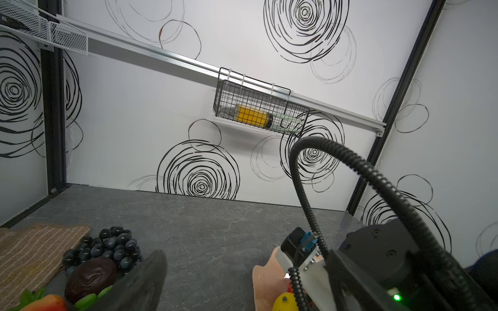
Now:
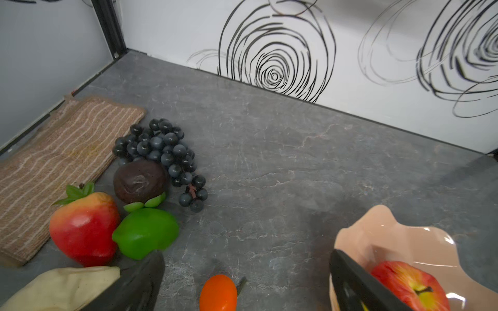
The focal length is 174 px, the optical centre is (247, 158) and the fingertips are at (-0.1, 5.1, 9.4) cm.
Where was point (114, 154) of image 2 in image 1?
[61, 266]
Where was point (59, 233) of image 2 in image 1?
out of view
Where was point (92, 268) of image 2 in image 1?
out of view
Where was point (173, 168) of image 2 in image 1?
[125, 260]
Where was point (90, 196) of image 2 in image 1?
[44, 297]
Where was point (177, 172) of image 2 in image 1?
[128, 263]
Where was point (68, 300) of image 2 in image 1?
out of view
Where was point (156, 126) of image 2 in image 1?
[106, 234]
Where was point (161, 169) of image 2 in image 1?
[115, 262]
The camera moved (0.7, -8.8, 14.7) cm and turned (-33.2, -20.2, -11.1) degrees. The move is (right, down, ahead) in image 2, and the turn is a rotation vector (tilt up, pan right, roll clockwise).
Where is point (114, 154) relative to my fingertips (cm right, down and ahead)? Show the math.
Match in image 1: (61, 266)
Lens distortion: small
Corrected for the turn = (61, 266) rotated by (33.2, 20.2, 11.1) degrees = (166, 123)
Parallax in x = 166 - 114 = 52 px
Pixels from centre = 166 - 247 = -81 px
Depth = (focal length * move right - pixels from centre * move ahead) / parallax = (174 * 0.7 - (-81) * 14.7) / 52 = (121.8 - (-1190.7)) / 52 = 1312.5 / 52 = 25.2 cm
Right of the camera = (x - centre x) * depth / focal length = (114 - 247) * 25.2 / 174 = -19.3 cm
Down from the camera = (y - centre y) * depth / focal length = (154 - 158) * 25.2 / 174 = -0.6 cm
Offset = (right, down, depth) - fingertips = (-19.3, -0.6, 25.2) - (-0.1, 5.1, 9.4) = (-19.2, -5.7, 15.8) cm
Between the fingers? no
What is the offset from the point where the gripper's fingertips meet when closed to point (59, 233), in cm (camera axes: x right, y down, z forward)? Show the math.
Match in image 1: out of view, so can't triangulate
Depth by eye ≈ 17.6 cm
Right of the camera ≈ -19.2 cm
Down from the camera ≈ 7.1 cm
Offset = (right, down, depth) - fingertips = (-19.2, 7.1, 17.6) - (-0.1, 5.1, 9.4) = (-19.1, 2.0, 8.2) cm
Between the fingers? no
